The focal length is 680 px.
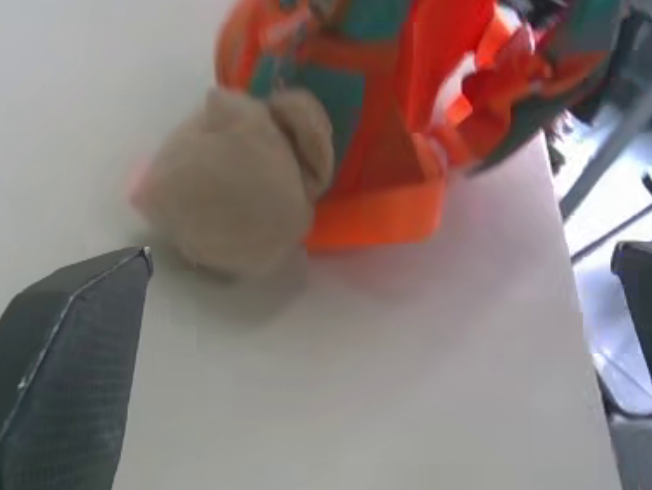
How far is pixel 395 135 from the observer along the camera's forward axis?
0.263 m

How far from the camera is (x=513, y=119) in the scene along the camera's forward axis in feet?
0.928

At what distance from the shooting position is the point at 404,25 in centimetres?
24.0

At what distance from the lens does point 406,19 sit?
24.0cm

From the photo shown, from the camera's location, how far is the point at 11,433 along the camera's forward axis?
0.195 ft

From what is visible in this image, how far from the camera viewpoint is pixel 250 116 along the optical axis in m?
0.237

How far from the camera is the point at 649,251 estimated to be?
0.098 m

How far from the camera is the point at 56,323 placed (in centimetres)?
7.0

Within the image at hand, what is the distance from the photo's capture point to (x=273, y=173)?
241 mm
